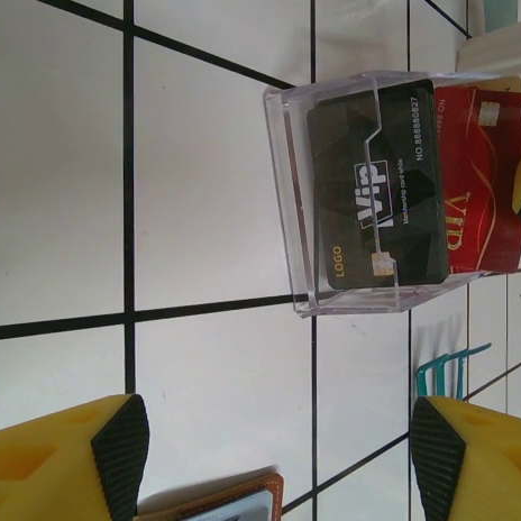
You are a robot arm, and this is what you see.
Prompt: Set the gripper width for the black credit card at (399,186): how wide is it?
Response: I'd say 2.2 inches.

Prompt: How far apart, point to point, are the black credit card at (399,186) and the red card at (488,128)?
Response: I get 2.0 inches.

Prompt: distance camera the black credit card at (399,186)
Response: Maybe 7.8 inches.

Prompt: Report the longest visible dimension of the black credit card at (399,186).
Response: 3.5 inches end to end.

